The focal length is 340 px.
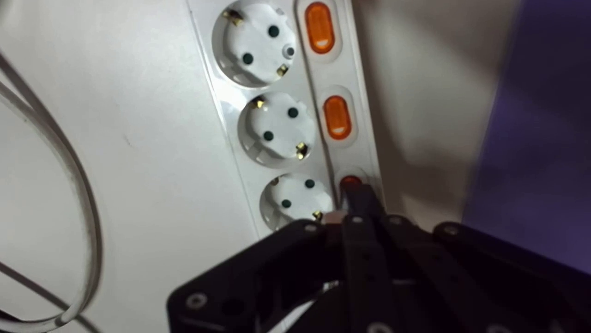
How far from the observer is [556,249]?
8.60 inches

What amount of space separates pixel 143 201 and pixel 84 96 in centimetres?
7.6

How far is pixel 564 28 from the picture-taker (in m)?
0.18

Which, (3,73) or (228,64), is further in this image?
(3,73)

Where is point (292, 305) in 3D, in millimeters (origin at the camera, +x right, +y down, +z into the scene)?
(-2, 46, 115)

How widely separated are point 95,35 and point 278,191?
5.55 inches

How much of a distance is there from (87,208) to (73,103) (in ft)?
0.23

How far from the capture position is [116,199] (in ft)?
0.77

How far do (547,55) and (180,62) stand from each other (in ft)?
0.67

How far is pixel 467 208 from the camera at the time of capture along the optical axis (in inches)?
8.49

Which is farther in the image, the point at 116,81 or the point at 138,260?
the point at 138,260

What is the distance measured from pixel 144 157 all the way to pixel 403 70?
0.17 metres

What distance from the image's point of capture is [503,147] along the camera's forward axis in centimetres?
20.1

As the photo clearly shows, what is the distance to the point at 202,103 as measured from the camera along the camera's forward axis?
8.15 inches

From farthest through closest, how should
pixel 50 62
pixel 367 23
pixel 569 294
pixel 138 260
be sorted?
1. pixel 138 260
2. pixel 50 62
3. pixel 367 23
4. pixel 569 294

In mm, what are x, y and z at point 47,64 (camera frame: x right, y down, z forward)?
(-153, -63, 207)

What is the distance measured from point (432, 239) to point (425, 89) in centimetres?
10.6

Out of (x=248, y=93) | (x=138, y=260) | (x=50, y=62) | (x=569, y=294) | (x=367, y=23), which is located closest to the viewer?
(x=569, y=294)

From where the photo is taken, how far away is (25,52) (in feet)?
0.68

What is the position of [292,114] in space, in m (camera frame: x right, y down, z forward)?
(-0.002, -0.029, 0.183)

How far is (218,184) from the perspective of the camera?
224 millimetres

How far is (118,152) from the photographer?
0.729 feet

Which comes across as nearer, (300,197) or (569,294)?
(569,294)
